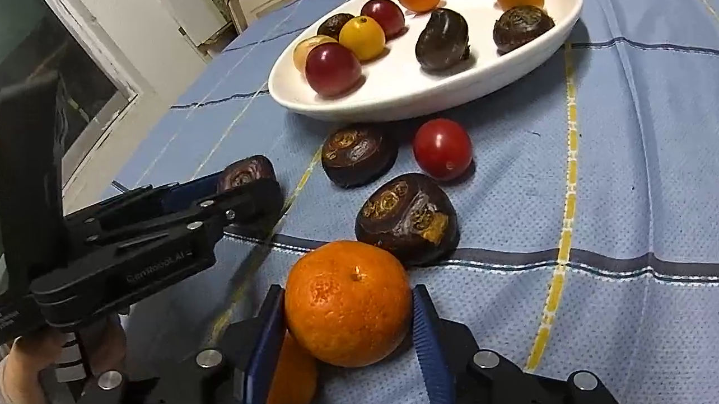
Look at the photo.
Q1. Would the lens need a shorter focus distance for the tomato located at column 442, row 145 than for the red fruit located at column 333, row 71?
A1. yes

Q2. In a horizontally flipped copy of this photo, which side of the red fruit located at column 333, row 71 would the tomato located at column 442, row 145 be on: right or left?
A2. left

Q3. Reading the scene left to right like a line of text, which comes first, the tomato located at column 442, row 145 or the red fruit located at column 333, row 71?
A3. the red fruit

